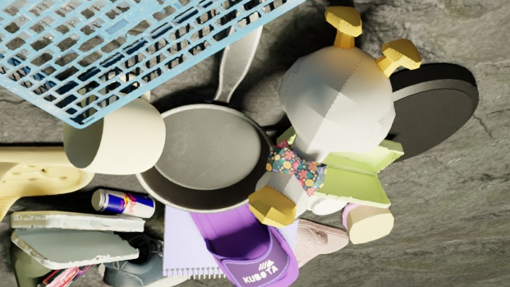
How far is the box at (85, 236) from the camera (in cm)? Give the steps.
Endpoints: (11, 226), (144, 226)
Actual span ≈ 19.1 cm
Apparent span = 144 − 11 = 133 px
Focal length ≈ 750 px
Depth = focal length × actual span / apparent span = 750 × 19.1 / 133 = 107.7 cm
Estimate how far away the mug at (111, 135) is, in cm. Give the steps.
Endpoints: (68, 161), (164, 123)
Actual span ≈ 12.1 cm
Apparent span = √((164 − 68)² + (161 − 123)²) = 103 px
Depth = focal length × actual span / apparent span = 750 × 12.1 / 103 = 88.1 cm
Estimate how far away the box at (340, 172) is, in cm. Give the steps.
Endpoints: (278, 139), (403, 153)
Actual span ≈ 17.7 cm
Apparent span = √((403 − 278)² + (153 − 139)²) = 126 px
Depth = focal length × actual span / apparent span = 750 × 17.7 / 126 = 105.4 cm
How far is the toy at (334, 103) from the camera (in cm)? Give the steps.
Endpoints: (388, 41), (279, 227)
Actual span ≈ 26.0 cm
Apparent span = √((388 − 279)² + (227 − 41)²) = 216 px
Depth = focal length × actual span / apparent span = 750 × 26.0 / 216 = 90.3 cm
